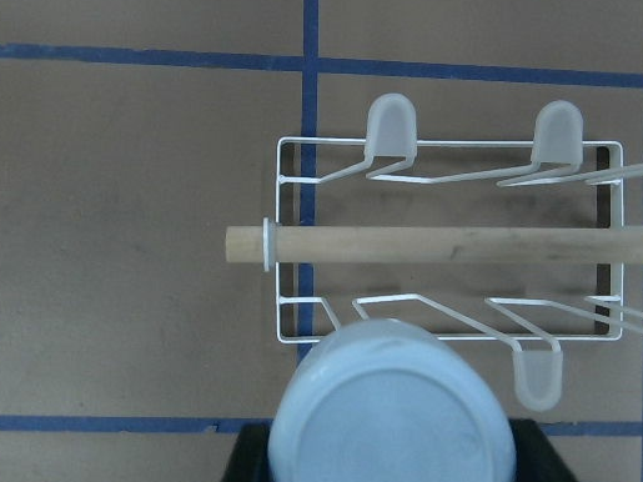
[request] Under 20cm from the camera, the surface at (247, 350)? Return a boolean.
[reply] False
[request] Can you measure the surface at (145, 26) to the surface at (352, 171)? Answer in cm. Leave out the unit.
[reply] 16.4
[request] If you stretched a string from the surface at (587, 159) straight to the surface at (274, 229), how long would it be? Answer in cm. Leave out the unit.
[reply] 26.9
